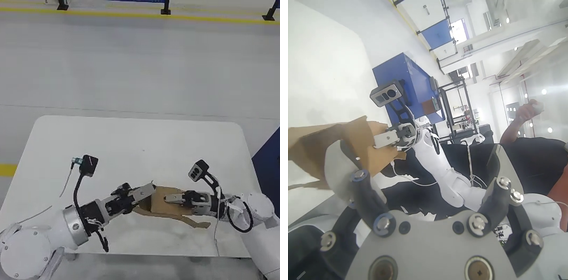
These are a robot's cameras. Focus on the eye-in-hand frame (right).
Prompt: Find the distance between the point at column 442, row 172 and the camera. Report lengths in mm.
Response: Its depth is about 471 millimeters.

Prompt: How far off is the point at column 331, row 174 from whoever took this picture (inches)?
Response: It's roughly 3.2 inches from the lens.

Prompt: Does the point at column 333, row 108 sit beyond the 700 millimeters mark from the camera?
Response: no

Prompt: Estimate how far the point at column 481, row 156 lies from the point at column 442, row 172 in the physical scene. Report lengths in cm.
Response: roughly 28.7 centimeters

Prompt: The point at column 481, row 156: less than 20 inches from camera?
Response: no

